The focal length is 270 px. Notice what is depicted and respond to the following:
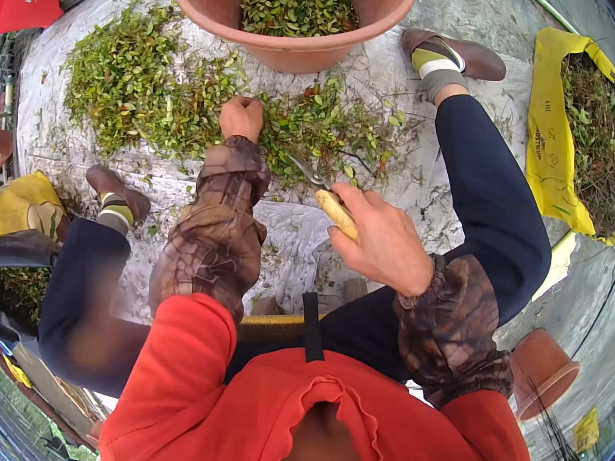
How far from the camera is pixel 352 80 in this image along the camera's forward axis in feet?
1.45

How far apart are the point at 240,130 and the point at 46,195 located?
0.71m

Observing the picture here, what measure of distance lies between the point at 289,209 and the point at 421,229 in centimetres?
29.0

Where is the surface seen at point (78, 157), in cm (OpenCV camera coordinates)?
(-64.2, -21.6, 52.1)

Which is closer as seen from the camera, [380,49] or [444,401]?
[444,401]

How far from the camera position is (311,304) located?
1.389ft

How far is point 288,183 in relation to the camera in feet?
1.68

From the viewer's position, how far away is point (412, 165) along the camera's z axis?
1.632 feet

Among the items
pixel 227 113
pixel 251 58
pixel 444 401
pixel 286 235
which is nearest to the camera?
pixel 444 401

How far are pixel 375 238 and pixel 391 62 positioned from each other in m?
0.40

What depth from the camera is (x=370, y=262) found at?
248 mm

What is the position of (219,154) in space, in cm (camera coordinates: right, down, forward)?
(-11.6, -10.2, 33.0)

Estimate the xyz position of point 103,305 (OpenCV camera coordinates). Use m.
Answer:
(-0.332, 0.126, 0.326)

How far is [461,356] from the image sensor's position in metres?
0.25

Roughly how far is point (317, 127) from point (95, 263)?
492 mm

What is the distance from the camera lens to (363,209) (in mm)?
255

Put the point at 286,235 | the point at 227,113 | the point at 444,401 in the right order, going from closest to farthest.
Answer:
1. the point at 444,401
2. the point at 227,113
3. the point at 286,235

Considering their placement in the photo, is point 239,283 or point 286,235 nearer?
point 239,283

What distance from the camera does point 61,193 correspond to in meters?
0.61

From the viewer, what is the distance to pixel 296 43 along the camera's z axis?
214 mm

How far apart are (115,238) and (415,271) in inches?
20.96

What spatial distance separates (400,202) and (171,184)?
50.6cm

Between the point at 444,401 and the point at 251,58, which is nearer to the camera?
the point at 444,401
